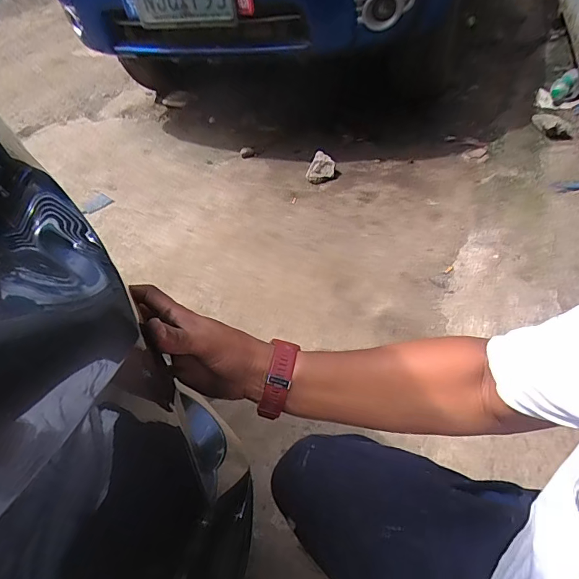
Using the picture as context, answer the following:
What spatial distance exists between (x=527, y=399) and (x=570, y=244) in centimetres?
118.5

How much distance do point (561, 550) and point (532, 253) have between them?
3.741 ft

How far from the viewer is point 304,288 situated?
1.331m

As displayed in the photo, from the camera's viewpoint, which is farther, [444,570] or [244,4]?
[244,4]

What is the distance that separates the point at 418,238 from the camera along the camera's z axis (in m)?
1.410

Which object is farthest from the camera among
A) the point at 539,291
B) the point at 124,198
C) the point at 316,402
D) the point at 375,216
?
the point at 124,198

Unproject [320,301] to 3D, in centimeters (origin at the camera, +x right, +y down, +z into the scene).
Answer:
(9.5, 3.8, 128.2)

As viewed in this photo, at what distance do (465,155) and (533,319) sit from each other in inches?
34.58

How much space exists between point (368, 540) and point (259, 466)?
45.3 centimetres

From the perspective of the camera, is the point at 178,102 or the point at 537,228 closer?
the point at 537,228

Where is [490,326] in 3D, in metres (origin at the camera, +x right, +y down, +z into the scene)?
(0.535, 0.098, 1.118)

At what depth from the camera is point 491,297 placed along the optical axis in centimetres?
118.4

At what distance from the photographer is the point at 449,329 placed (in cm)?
113.4

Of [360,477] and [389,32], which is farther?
[389,32]

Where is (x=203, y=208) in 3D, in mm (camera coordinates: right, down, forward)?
(-339, -317, 1646)

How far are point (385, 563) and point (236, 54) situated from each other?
5.441 ft

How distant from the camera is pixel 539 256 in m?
1.275

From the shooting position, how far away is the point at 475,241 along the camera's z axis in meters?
1.345

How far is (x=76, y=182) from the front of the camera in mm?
1830

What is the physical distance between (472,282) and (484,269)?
61 millimetres

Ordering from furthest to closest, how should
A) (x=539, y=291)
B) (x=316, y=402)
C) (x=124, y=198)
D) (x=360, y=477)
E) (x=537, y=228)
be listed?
(x=124, y=198)
(x=537, y=228)
(x=539, y=291)
(x=360, y=477)
(x=316, y=402)

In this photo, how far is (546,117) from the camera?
1.785 m

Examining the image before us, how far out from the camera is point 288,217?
61.63 inches
